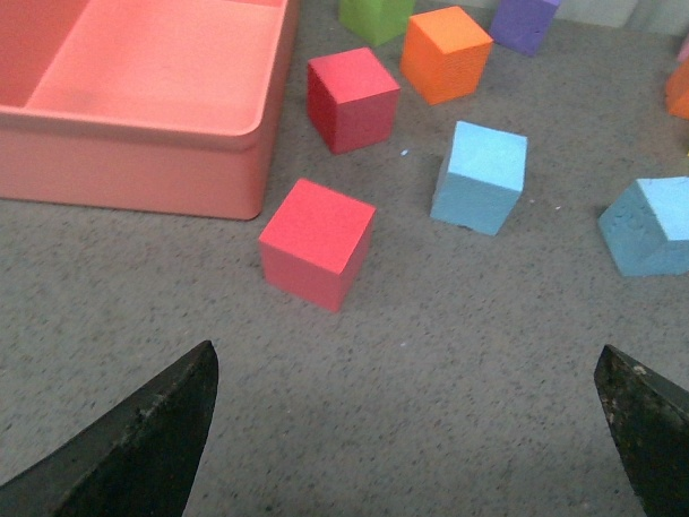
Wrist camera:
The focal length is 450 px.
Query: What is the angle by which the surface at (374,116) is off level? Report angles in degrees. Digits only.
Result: 89
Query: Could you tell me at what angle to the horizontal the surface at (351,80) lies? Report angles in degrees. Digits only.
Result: 1
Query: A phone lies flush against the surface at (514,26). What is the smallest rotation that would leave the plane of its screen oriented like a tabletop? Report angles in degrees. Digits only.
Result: 84
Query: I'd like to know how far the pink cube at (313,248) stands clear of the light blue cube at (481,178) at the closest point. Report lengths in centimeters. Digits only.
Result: 7.0
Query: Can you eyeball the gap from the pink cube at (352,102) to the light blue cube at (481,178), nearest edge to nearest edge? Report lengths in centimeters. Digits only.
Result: 5.7
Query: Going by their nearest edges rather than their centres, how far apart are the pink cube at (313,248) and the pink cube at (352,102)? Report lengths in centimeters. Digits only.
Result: 8.7
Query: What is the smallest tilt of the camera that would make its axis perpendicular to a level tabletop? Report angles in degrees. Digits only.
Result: 33
